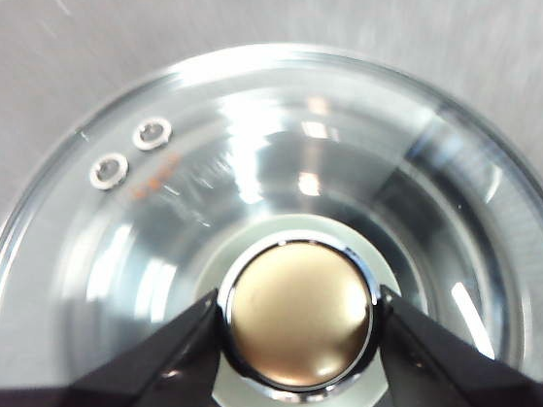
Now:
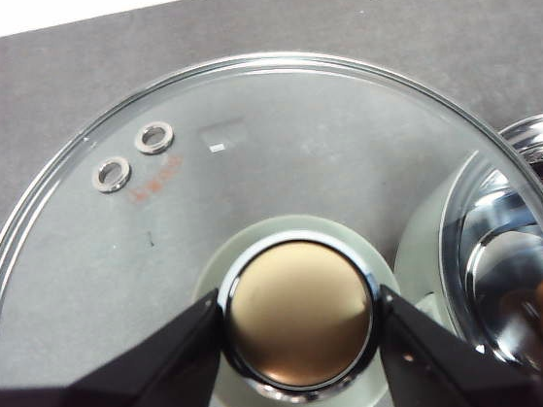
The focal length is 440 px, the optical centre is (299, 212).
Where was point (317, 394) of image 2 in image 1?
moved
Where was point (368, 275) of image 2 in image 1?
moved
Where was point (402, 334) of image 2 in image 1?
on the gripper
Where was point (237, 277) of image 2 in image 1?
moved
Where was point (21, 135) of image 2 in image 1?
out of view
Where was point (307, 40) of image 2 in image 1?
[9, 81]
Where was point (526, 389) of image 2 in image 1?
on the gripper
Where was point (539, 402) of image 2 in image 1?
on the gripper
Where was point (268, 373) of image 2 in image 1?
moved
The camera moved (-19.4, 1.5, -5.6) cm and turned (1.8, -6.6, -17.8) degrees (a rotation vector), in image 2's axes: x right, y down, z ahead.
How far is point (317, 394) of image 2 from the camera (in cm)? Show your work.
In image 1: it moved, so can't triangulate
Depth by eye ≈ 10.7 cm
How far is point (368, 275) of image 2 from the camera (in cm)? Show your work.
In image 1: it moved, so can't triangulate
Depth by eye ≈ 11.4 cm
